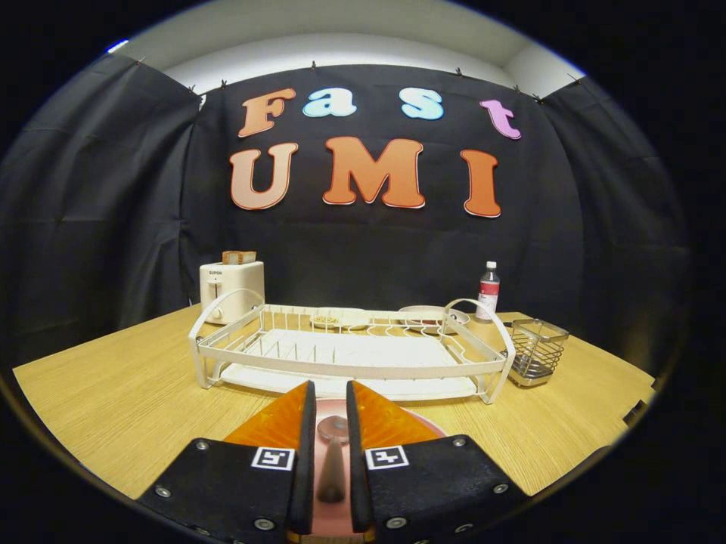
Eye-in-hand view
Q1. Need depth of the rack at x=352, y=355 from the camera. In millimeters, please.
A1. 404 millimeters or so.

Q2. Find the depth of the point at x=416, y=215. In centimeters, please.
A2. Approximately 83.6 centimeters.

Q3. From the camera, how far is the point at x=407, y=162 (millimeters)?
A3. Roughly 816 millimeters from the viewpoint.

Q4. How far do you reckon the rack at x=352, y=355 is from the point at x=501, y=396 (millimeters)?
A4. Roughly 260 millimeters in a straight line.

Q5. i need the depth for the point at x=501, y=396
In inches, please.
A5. 10.4 inches.

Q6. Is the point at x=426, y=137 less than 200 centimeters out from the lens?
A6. Yes.

